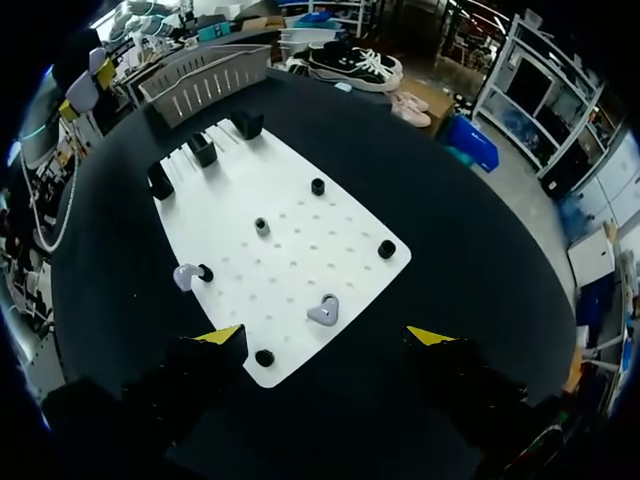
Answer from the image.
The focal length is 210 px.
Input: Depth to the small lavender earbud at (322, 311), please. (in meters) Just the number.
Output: 0.116
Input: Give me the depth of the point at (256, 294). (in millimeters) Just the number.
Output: 150
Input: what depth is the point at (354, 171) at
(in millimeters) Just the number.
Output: 207
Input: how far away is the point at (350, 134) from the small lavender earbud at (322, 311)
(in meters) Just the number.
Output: 0.217
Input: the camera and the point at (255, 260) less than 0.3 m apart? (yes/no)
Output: yes
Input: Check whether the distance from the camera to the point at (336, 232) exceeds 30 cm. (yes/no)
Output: no
